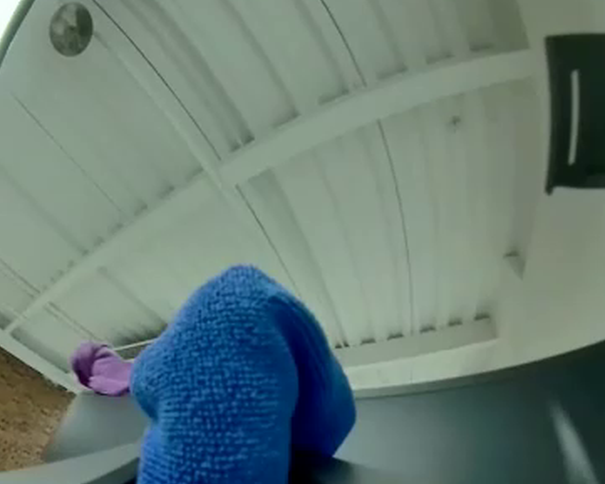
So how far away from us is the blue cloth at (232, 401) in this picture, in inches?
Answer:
Approx. 2.0 in
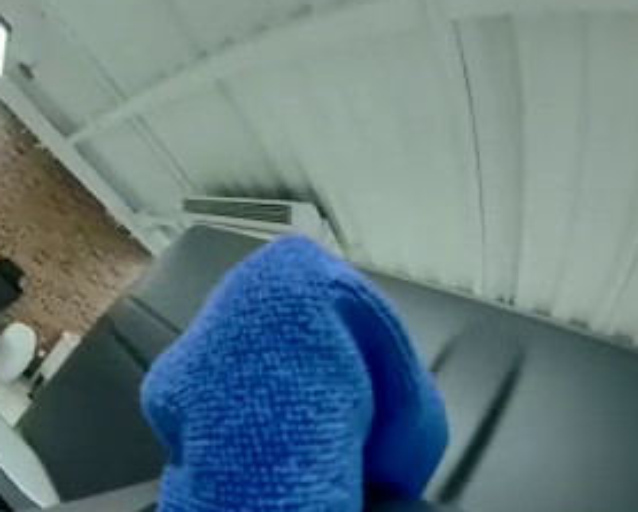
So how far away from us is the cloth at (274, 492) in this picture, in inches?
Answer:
Approx. 2.0 in
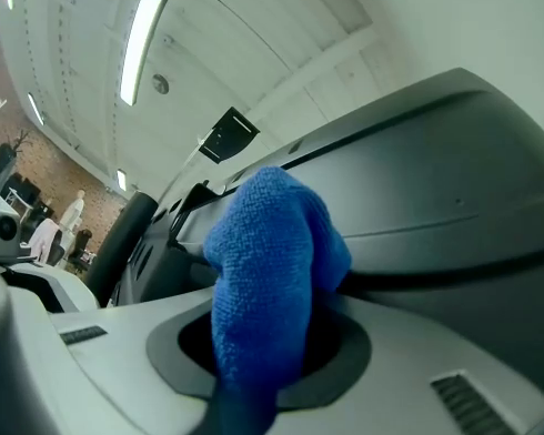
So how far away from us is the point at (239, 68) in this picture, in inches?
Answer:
Approx. 42.6 in
